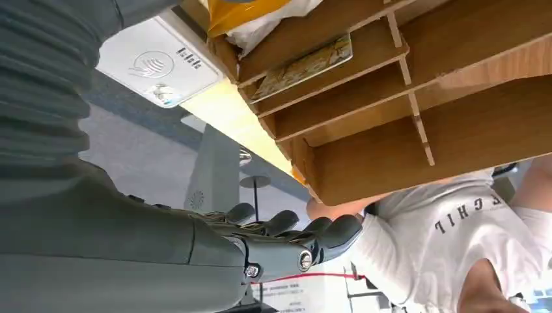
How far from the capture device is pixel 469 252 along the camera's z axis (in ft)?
2.289

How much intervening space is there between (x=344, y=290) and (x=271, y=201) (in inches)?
135.98

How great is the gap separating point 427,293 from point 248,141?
0.587 metres

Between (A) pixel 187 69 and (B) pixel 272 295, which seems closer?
(A) pixel 187 69

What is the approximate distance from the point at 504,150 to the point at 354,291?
6.235m

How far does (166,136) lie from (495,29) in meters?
1.799

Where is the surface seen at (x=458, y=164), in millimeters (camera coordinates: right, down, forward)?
(135, 5, 208)

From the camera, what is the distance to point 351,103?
19.1 centimetres

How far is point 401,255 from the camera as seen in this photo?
685 mm

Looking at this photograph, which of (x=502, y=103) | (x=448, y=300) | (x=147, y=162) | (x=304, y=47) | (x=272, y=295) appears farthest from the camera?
(x=272, y=295)

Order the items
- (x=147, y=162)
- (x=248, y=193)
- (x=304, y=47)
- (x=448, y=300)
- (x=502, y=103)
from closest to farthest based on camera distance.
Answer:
(x=304, y=47) < (x=502, y=103) < (x=448, y=300) < (x=147, y=162) < (x=248, y=193)

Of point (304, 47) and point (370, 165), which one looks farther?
point (370, 165)

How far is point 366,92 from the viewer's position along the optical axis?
0.188m

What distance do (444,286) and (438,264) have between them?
5.0cm

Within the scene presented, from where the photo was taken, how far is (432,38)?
17.6 centimetres

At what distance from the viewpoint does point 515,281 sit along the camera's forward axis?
0.715 meters

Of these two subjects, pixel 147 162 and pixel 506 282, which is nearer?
pixel 506 282

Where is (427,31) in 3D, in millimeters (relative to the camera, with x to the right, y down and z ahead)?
(98, -82, 180)

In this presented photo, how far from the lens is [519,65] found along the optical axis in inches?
7.13

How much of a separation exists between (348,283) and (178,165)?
4876 millimetres

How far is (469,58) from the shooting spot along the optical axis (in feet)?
0.523

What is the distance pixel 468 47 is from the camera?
6.38 inches

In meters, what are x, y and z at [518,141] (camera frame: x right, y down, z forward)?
(0.169, -0.012, 0.195)
